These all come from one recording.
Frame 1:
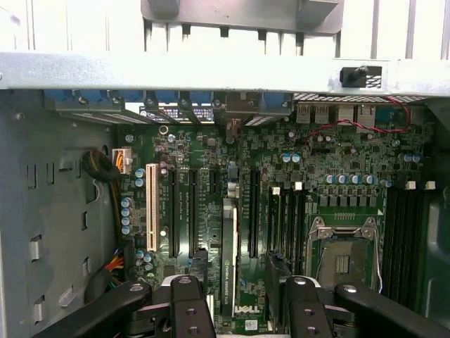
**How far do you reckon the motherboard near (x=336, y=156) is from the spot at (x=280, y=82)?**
7.1 in

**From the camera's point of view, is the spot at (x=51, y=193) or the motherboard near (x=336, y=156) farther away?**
the motherboard near (x=336, y=156)

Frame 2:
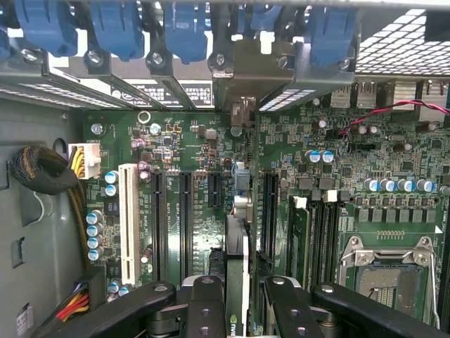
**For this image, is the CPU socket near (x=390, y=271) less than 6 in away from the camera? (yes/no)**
no

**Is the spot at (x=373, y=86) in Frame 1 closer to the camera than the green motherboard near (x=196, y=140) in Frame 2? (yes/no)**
yes

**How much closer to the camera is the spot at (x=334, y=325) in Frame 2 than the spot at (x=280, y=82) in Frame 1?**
1.4 in

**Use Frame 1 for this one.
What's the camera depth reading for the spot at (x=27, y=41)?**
11.2 in

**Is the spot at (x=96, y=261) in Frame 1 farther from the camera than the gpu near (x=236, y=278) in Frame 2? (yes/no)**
yes

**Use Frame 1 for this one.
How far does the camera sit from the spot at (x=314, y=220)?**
11.3 in

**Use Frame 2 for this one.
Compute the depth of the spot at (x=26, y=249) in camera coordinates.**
6.0 in

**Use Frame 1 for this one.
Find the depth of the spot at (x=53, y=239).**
7.1 in

